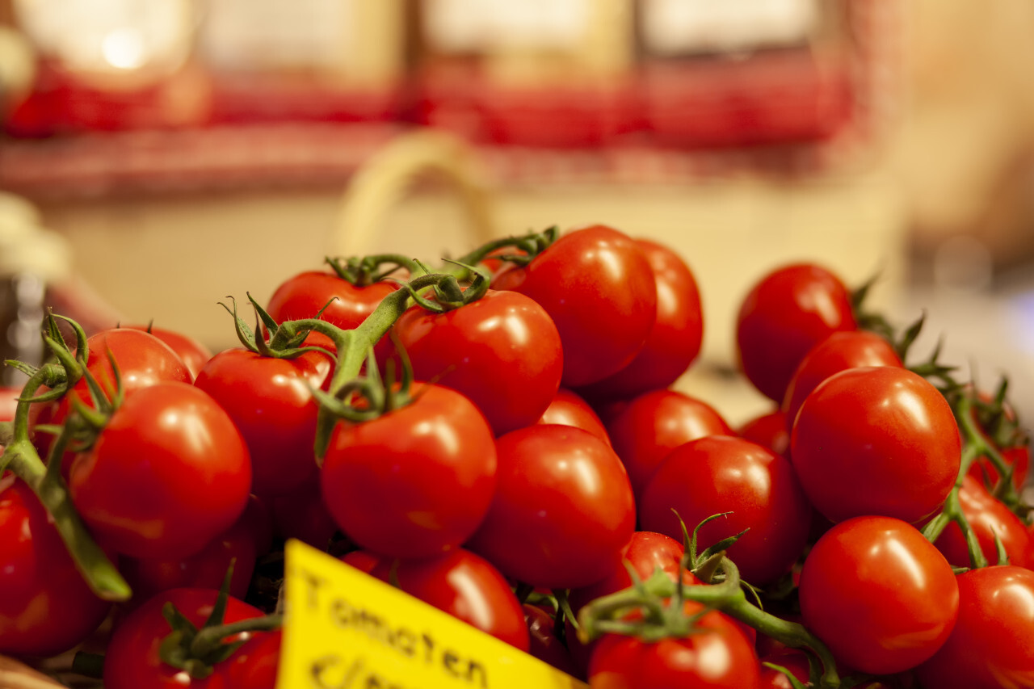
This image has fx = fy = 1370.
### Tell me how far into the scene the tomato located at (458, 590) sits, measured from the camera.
About 13.9 in.

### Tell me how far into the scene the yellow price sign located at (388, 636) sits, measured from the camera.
About 13.2 in.

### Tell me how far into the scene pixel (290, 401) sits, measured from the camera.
About 14.5 in.

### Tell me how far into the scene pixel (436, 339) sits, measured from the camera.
About 14.9 in.

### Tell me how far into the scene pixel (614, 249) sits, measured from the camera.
About 16.4 in.

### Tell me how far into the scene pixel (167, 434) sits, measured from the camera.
About 13.4 in.

